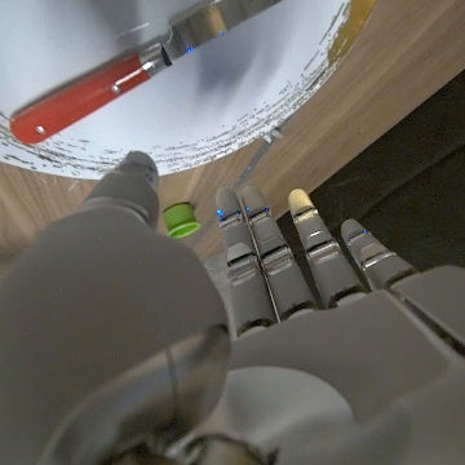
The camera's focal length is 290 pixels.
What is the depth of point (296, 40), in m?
0.203
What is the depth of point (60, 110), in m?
0.167
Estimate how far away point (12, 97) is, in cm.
15.6
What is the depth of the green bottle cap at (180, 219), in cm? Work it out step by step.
Physical size ≈ 4.3 cm
Opposite edges: (165, 226), (194, 215)
Size in pixels = √((194 - 165)² + (226 - 215)²) = 31 px
Depth = focal length × physical size / size in pixels = 290 × 4.3 / 31 = 40.2 cm
